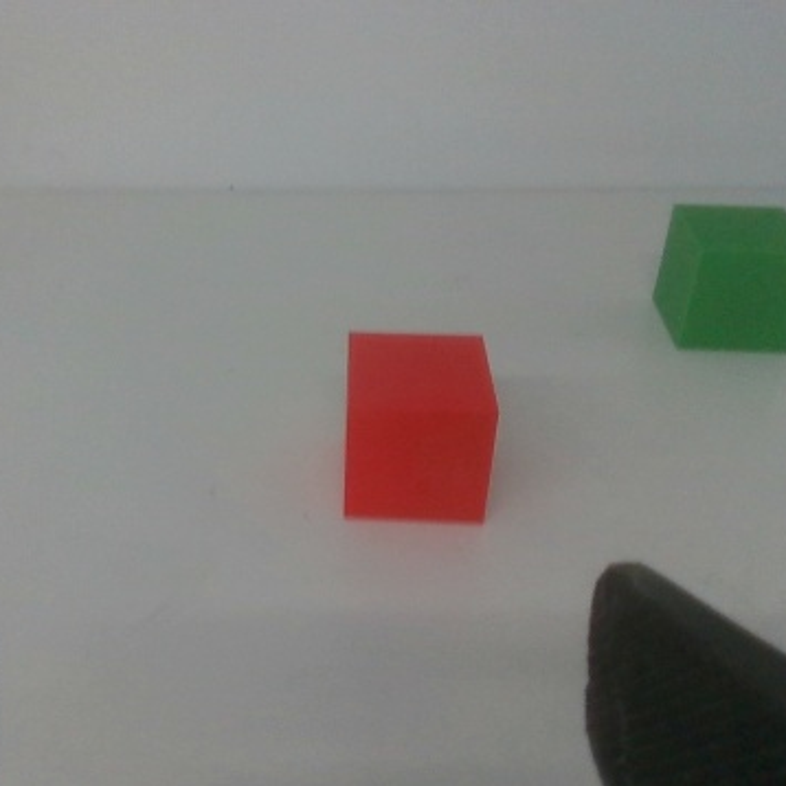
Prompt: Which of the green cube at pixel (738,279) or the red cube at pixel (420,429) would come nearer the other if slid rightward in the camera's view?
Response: the red cube

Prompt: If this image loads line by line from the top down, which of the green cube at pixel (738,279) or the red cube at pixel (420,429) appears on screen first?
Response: the green cube

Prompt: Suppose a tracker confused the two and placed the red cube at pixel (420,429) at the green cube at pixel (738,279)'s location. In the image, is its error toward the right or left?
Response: right

